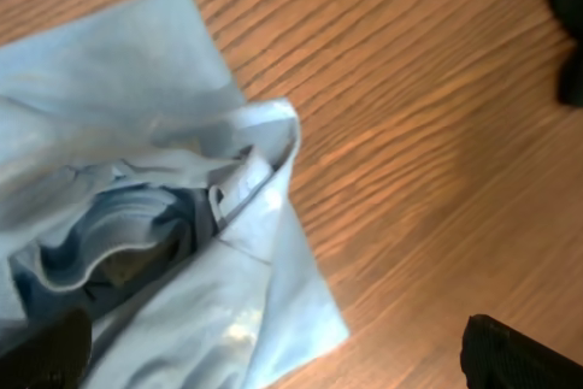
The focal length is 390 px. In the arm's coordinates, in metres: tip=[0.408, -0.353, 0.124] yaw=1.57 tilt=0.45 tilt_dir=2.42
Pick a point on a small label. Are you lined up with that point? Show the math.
Small label: pixel (237, 188)
Going straight down, the gripper lands at: (224, 250)
Offset right in the picture ≈ 0.005 m
Offset up in the picture ≈ 0.026 m
Picture right, in the arm's axes = (cos(yaw), sin(yaw)) = (cos(1.57), sin(1.57)) = (0.001, 1.000)
Picture up, in the arm's axes = (-sin(yaw), cos(yaw)) = (-1.000, 0.001)
Move = offset right × picture right + offset up × picture up = 0.005 × (0.001, 1.000) + 0.026 × (-1.000, 0.001) = (-0.026, 0.005) m
Target = tip + move = (0.408, -0.353) + (-0.026, 0.005) = (0.382, -0.348) m
Distance to move = √((-0.026)² + 0.005²) = 0.026 m
Lined up (within 0.02 m)? 0.026 ≥ 0.02, so no
